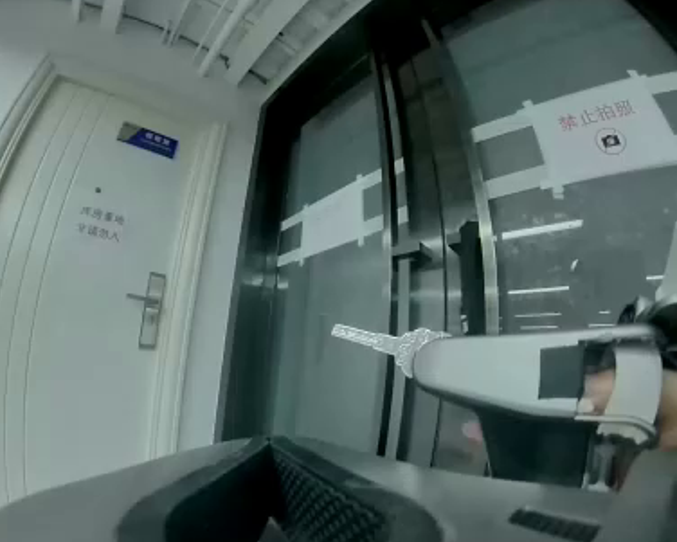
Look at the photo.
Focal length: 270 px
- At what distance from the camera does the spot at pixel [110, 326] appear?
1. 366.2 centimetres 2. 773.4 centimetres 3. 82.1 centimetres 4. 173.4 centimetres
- 3
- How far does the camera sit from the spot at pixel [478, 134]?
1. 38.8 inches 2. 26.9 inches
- 2
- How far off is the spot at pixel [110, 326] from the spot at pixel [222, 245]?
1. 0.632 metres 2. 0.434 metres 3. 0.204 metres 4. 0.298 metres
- 1
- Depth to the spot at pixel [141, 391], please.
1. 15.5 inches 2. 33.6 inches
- 2
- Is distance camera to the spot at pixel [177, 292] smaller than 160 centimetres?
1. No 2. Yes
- 2
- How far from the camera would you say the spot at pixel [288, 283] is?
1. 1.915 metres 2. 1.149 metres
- 2
